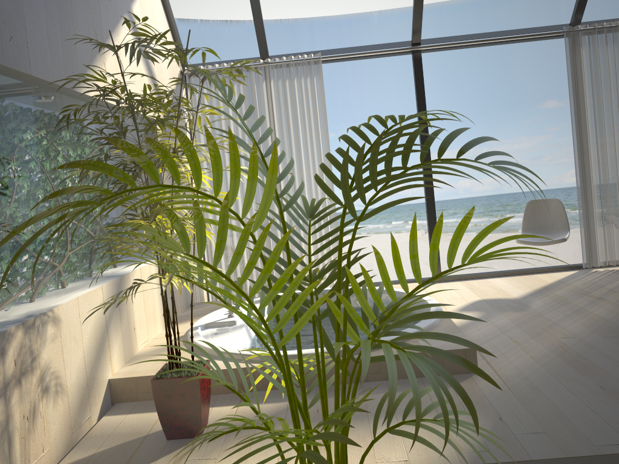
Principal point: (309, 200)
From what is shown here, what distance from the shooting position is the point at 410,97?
14.8 metres

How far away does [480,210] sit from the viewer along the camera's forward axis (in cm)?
1465

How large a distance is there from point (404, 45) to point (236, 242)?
7.48ft

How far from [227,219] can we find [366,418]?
1.66m

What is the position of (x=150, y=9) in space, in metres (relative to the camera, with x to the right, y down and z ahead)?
(-1.18, -1.41, 3.96)

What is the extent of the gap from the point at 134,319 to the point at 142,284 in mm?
250

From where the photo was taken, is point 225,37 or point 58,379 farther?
point 225,37

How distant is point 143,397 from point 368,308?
1.99m

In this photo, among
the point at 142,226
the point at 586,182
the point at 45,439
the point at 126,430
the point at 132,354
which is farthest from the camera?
the point at 586,182

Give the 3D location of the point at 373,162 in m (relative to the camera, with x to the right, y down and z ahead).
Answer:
(0.14, -0.08, 1.15)

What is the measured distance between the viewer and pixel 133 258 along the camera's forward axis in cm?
328

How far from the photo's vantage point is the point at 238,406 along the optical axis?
95cm

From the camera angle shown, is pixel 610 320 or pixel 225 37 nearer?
pixel 610 320

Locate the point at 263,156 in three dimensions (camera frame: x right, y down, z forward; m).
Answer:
(-0.10, -0.10, 1.20)

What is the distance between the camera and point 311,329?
141 inches

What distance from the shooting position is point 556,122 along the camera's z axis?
14.0 meters

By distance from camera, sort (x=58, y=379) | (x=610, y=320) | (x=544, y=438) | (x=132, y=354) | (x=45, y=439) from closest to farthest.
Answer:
(x=544, y=438) → (x=45, y=439) → (x=58, y=379) → (x=132, y=354) → (x=610, y=320)

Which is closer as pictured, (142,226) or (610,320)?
(142,226)

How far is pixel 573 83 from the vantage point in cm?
456

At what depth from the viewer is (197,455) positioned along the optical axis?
6.73 ft

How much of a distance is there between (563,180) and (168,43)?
540 inches

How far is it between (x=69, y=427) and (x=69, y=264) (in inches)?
27.6

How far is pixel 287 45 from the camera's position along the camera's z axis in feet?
48.4
